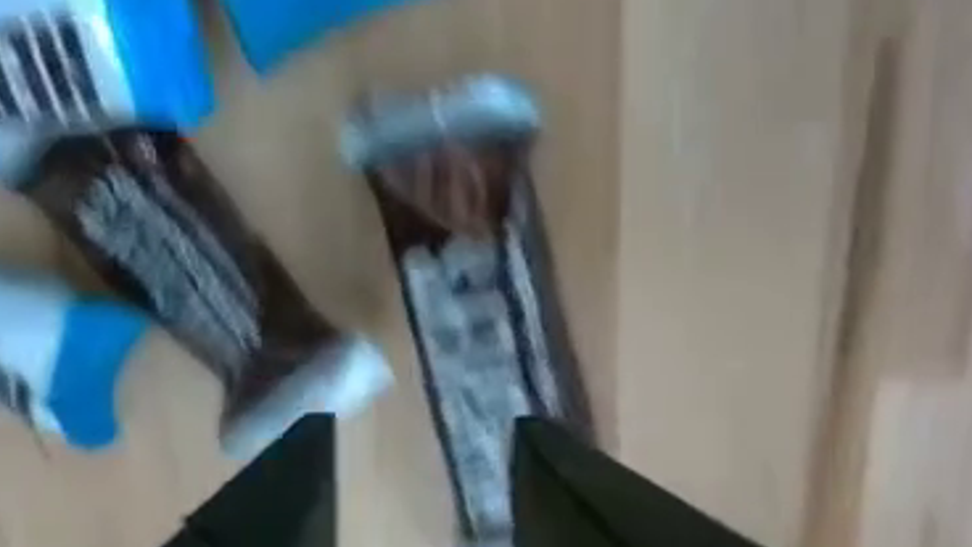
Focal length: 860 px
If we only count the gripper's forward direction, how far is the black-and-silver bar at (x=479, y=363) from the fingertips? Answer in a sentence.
For the fingertips to be even with the black-and-silver bar at (x=479, y=363), the arm must advance 1.4 in.
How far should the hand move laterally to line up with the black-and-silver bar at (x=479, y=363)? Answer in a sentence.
I need to move sideways to line up with the black-and-silver bar at (x=479, y=363), and the move is 0.3 in to the right.
